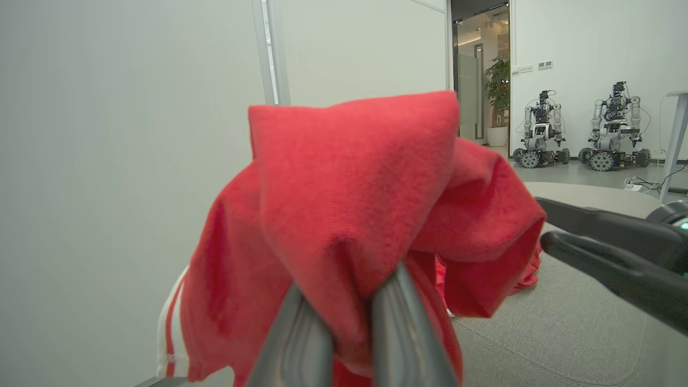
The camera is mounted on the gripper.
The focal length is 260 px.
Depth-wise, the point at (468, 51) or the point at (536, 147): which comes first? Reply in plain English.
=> The point at (536, 147) is nearer.
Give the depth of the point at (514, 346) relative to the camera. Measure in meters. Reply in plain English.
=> The depth is 0.379 m.
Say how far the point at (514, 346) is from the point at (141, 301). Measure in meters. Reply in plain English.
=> It's about 0.805 m.
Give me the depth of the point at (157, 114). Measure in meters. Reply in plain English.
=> Roughly 0.629 m from the viewpoint.
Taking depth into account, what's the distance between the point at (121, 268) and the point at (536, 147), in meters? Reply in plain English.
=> I'd say 4.025 m.
